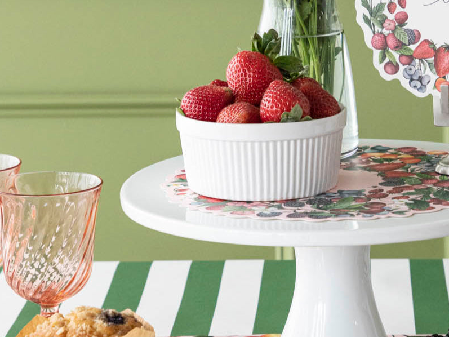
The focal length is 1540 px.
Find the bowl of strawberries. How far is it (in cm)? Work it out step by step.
Pixel: (261, 130)
Edges: (182, 142), (344, 115)
Span in the image = √((344 - 182)² + (142 - 115)²) = 164 px
Actual span ≈ 11.5 cm
Distance from the camera = focal length · actual span / span in the image = 1540 · 11.5 / 164 = 108.0 cm
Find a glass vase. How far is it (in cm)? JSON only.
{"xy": [310, 20], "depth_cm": 115.7}
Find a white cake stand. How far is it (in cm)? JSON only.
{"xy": [331, 280], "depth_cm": 113.1}
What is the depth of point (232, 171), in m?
1.065
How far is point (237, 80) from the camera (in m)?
1.092
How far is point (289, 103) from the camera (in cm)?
106.2
